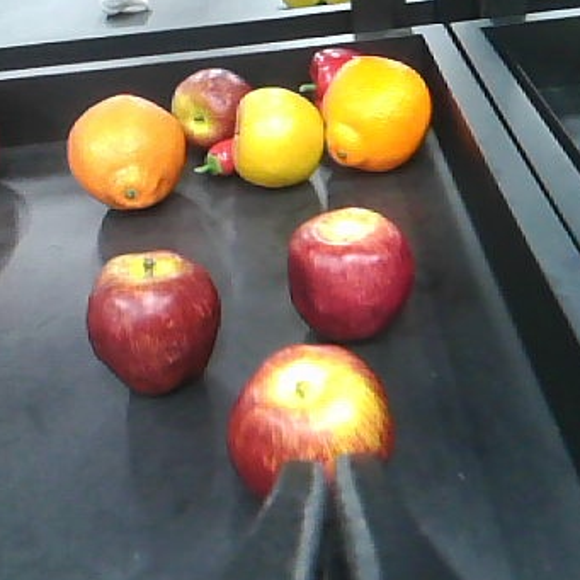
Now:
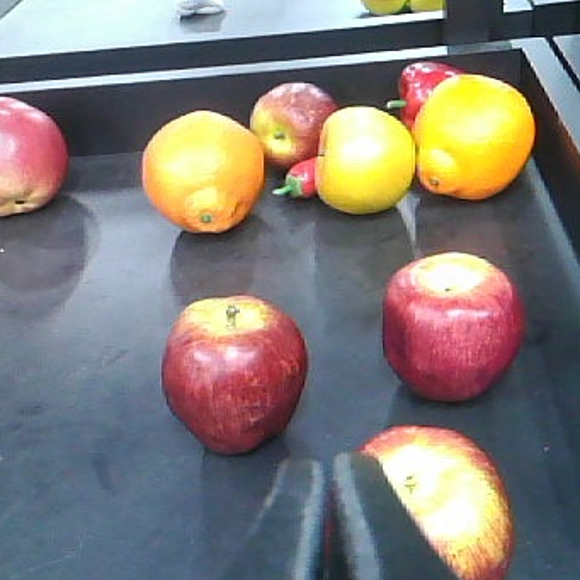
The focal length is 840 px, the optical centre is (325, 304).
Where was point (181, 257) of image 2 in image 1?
[108, 232]
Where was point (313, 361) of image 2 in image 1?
[228, 311]
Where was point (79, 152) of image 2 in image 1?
[9, 142]
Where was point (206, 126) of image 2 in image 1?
[127, 109]
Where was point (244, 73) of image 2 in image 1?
[165, 62]
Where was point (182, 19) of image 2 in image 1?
[109, 18]
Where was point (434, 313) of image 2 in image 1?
[331, 259]
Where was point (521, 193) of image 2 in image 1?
[423, 165]
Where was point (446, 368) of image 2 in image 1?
[344, 308]
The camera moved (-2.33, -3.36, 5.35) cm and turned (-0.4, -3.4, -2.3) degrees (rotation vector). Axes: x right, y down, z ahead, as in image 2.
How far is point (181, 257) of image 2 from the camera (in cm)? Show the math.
Same point in image 1: (108, 232)
Lens distortion: small
With the camera's turn undone = (108, 232) rotated by (0.4, 3.4, 2.3) degrees = (163, 220)
Shift in y = 220 - 257 = -37 px
Pixels from centre = 220 - 304 = -84 px
Depth = (focal length · move down - pixels from centre · move ahead) / shift = (840 · (-3.36) - (-84) · 5.35) / (-37) = (-2822.4 - (-449.4)) / (-37) = -2373 / (-37) = 64.1 cm
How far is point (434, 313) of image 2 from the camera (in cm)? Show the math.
Same point in image 1: (331, 259)
Lens distortion: small
With the camera's turn undone = (331, 259) rotated by (0.4, 3.4, 2.3) degrees = (383, 254)
Shift in y = 254 - 313 = -59 px
Pixels from centre = 254 - 304 = -50 px
Depth = (focal length · move down - pixels from centre · move ahead) / shift = (840 · (-3.36) - (-50) · 5.35) / (-59) = (-2822.4 - (-267.5)) / (-59) = -2554.9 / (-59) = 43.3 cm
